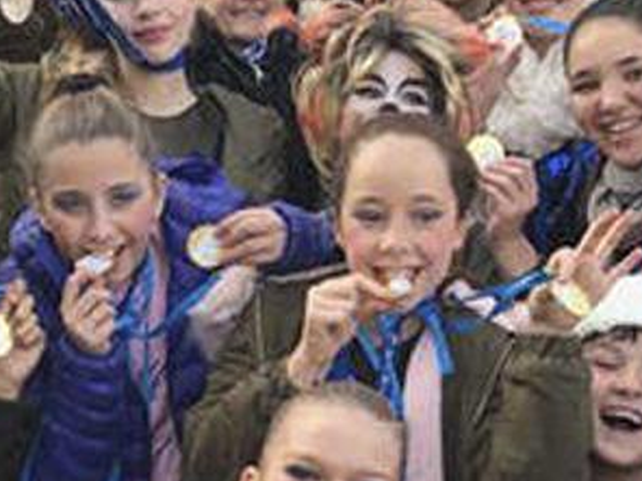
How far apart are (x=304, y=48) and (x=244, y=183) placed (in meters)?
0.78

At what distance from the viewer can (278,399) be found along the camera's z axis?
3.00 meters

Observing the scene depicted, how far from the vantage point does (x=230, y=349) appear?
327 centimetres

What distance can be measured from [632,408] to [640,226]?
1.82 feet

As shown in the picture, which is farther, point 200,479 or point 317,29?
point 317,29

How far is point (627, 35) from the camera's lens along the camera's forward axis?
3639 millimetres

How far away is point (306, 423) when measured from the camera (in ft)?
9.10

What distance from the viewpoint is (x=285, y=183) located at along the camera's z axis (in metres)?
3.90

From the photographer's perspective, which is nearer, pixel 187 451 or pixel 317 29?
pixel 187 451

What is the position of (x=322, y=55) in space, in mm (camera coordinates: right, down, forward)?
(2, -404, 3975)

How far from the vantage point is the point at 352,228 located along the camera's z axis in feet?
10.3

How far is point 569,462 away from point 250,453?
52cm

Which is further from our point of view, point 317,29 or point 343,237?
point 317,29

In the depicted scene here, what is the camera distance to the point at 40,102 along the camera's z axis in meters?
3.84

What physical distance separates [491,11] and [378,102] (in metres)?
1.06

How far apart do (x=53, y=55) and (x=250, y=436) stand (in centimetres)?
127

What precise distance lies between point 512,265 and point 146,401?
30.2 inches

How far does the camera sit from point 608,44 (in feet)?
11.9

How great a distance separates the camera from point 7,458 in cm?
309

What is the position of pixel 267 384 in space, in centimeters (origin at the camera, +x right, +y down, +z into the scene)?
(-9, 24, 303)

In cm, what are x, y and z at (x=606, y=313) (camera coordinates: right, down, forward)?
(50, 13, 322)
